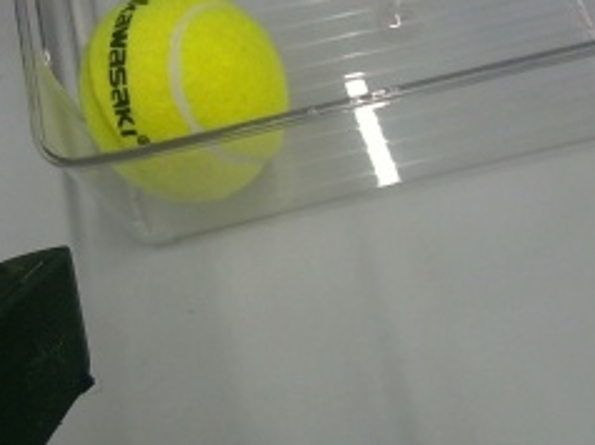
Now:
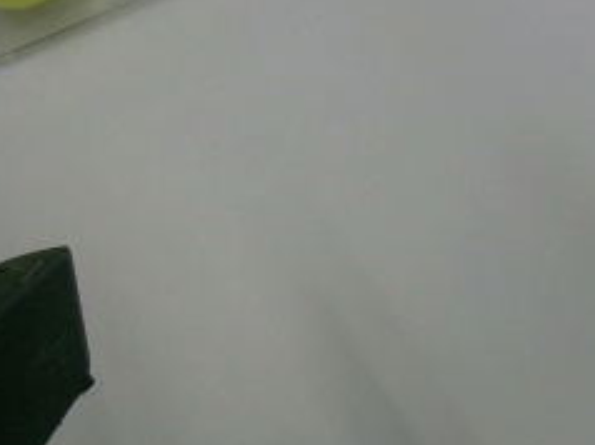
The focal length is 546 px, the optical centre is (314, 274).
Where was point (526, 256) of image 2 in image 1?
out of view
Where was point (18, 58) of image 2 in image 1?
[175, 238]
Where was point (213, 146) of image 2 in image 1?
[374, 441]
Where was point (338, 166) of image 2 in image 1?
out of view
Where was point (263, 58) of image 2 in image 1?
[459, 326]
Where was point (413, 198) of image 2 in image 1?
out of view
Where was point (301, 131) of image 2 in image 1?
out of view
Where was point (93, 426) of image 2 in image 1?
out of view
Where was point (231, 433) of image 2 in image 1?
out of view
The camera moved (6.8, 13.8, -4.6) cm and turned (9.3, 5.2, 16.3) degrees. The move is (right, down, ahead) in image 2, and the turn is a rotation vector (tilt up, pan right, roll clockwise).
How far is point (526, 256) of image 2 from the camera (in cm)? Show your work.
In image 1: out of view, so can't triangulate
Depth ≈ 20.8 cm
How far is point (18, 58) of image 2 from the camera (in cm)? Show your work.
In image 1: (175, 238)
Lens distortion: small
Corrected for the turn = (175, 238) rotated by (-9.3, -5.2, -16.3) degrees = (128, 375)
Parallax in y = 375 − 58 = 317 px
Pixels from centre = 375 − 274 = 101 px
Depth = (focal length × move down − pixels from centre × move ahead) ÷ parallax = (546 × 13.8 − 101 × (-4.6)) ÷ 317 = (7534.8 − (-464.6)) ÷ 317 = 7999.4 ÷ 317 = 25.2 cm
